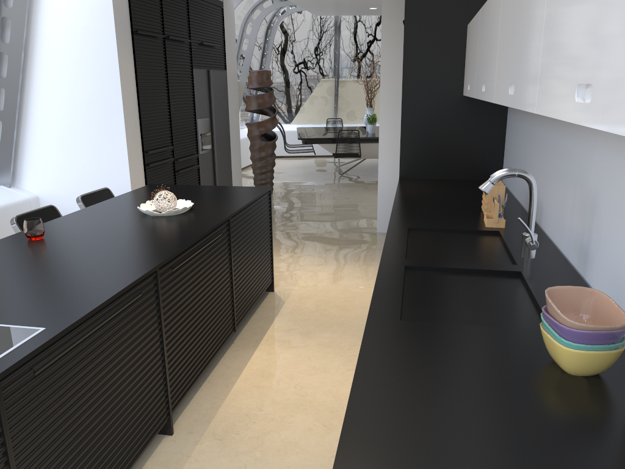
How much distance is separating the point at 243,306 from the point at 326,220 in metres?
3.16

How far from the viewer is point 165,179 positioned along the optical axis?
5496 mm

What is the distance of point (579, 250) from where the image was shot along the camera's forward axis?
2.24 metres

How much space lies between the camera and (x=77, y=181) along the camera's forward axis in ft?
16.4

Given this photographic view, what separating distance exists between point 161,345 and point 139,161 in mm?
2976

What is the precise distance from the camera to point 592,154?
6.98ft

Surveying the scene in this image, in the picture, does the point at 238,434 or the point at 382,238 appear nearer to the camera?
the point at 238,434

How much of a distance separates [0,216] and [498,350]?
4.51 m

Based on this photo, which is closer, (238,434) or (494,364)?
(494,364)

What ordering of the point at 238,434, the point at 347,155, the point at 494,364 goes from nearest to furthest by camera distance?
the point at 494,364, the point at 238,434, the point at 347,155

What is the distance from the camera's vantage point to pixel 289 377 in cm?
309

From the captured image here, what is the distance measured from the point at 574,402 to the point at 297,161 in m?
10.8

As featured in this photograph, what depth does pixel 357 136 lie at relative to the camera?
28.9ft

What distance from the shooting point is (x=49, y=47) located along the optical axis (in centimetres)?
471

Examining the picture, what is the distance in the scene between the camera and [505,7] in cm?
223

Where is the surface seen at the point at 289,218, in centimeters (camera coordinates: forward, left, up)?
(677, 29, 19)

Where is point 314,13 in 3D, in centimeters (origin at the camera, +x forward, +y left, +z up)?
(1005, -4, 411)

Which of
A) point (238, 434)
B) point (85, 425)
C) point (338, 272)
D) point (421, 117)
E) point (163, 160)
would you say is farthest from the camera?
point (163, 160)

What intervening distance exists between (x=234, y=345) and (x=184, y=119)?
3219 millimetres

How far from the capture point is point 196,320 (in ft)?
9.29

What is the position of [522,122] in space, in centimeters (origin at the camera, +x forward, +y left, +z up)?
(358, -139, 74)

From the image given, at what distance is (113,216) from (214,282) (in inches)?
30.3

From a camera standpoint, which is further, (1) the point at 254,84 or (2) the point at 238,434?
(1) the point at 254,84
